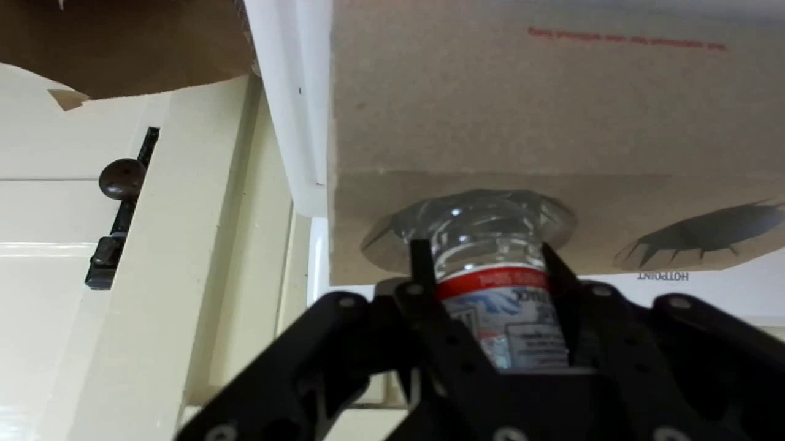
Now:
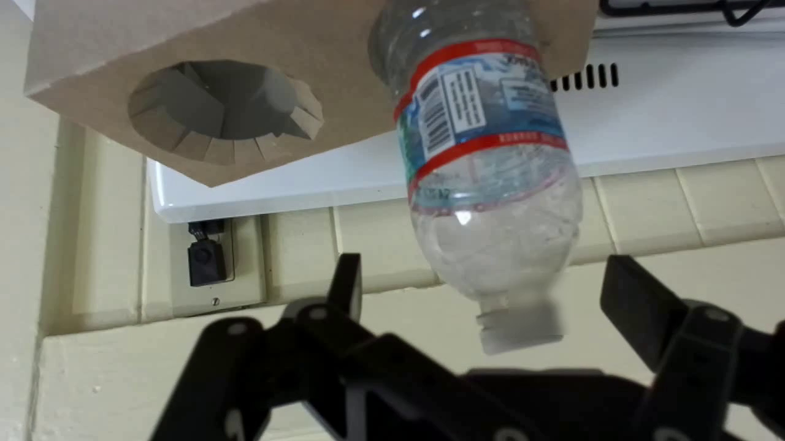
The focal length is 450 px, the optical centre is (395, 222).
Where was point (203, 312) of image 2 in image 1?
hidden
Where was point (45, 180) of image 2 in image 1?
[205, 257]
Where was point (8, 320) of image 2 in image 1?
[157, 385]
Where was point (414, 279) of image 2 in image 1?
hidden
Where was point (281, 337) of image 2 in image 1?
on the gripper
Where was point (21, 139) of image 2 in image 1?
[189, 216]
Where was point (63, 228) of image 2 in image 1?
[212, 302]
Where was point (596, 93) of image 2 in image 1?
hidden
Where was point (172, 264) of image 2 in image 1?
hidden
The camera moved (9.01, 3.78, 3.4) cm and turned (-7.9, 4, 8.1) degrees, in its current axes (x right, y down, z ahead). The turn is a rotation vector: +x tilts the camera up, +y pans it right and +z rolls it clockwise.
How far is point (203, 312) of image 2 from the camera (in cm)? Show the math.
Same point in image 1: hidden, so can't triangulate
Estimated depth ≈ 36.4 cm
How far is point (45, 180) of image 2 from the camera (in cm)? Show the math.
Same point in image 1: (205, 257)
Lens distortion: small
Without the rotation = (205, 257) rotated by (7.9, -4, -8.1) degrees = (171, 225)
Shift in x = 171 − 45 = 126 px
Pixels from centre = 171 − 395 = -224 px
Depth = (focal length × move right − pixels from centre × move ahead) / shift = (450 × 9.01 − (-224) × 3.4) / 126 = (4054.5 − (-761.6)) / 126 = 4816.1 / 126 = 38.2 cm
